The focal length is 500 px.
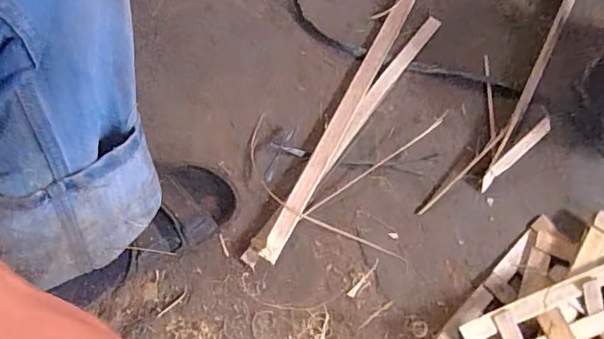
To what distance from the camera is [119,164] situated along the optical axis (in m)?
0.406

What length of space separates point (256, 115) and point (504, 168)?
1.058ft

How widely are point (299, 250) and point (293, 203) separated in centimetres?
5.7

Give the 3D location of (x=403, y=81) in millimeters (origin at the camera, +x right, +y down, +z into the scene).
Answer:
(132, -115, 692)

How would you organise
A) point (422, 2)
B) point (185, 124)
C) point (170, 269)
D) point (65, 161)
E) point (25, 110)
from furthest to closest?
point (422, 2) → point (185, 124) → point (170, 269) → point (65, 161) → point (25, 110)

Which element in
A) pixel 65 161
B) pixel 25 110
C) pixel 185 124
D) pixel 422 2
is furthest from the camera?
pixel 422 2

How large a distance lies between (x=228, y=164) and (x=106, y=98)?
0.259m

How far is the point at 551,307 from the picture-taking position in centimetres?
59.6

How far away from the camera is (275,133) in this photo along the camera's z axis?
0.645 meters

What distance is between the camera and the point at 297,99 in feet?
2.186

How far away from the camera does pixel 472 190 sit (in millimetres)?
662

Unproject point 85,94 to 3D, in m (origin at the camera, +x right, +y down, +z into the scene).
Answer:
(-0.150, -0.052, 0.338)

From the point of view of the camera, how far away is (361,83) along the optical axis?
68.1 centimetres

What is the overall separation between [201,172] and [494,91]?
1.292 ft

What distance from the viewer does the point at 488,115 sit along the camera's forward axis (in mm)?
683

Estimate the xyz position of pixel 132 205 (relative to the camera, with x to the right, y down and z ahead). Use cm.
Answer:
(-15.4, 3.3, 44.3)

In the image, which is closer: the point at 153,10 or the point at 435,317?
the point at 435,317

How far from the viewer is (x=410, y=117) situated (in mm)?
674

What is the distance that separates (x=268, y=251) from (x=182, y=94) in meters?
0.237

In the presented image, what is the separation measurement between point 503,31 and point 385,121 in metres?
0.222

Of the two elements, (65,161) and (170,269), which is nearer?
(65,161)

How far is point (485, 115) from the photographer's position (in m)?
0.684

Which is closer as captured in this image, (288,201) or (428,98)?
(288,201)
